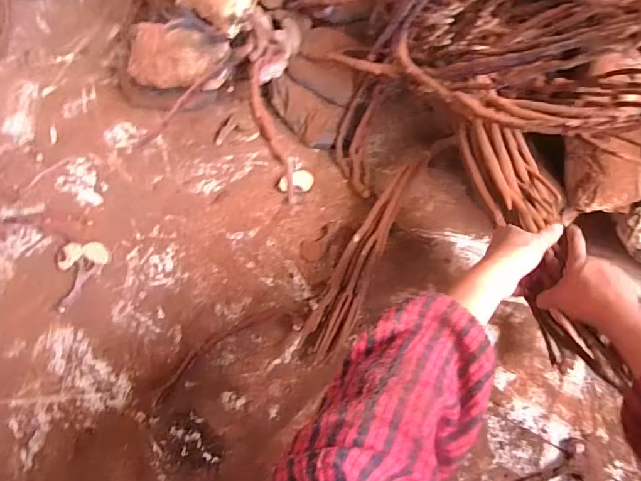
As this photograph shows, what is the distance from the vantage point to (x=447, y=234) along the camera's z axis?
2.517 ft

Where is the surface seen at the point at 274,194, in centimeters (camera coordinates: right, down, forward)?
(-8.6, -8.7, 88.3)

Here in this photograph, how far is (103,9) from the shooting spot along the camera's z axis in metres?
1.283

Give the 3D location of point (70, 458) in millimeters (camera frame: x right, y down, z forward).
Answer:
(-377, 335, 682)

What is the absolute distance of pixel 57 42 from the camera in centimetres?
129.4

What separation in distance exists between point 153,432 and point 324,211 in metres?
0.472

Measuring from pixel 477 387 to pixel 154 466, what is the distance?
549 mm

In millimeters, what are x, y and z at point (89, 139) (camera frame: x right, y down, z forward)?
(-517, -225, 1064)

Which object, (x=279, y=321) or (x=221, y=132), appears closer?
(x=279, y=321)

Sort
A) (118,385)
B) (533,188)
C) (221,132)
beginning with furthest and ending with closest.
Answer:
(221,132) > (118,385) > (533,188)

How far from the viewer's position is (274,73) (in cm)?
85.8

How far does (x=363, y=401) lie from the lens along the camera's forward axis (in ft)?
0.927

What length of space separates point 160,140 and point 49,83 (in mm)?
394

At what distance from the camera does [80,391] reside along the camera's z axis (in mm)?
741

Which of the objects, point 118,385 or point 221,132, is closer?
point 118,385

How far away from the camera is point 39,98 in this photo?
1.165 m

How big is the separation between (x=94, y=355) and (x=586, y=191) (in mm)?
822

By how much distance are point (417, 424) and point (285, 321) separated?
18.75 inches

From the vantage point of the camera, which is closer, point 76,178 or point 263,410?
point 263,410

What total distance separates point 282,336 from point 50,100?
0.882 m

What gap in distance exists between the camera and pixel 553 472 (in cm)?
54.3

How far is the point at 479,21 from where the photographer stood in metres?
0.589

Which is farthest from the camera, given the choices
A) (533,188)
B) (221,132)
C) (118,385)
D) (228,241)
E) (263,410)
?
(221,132)
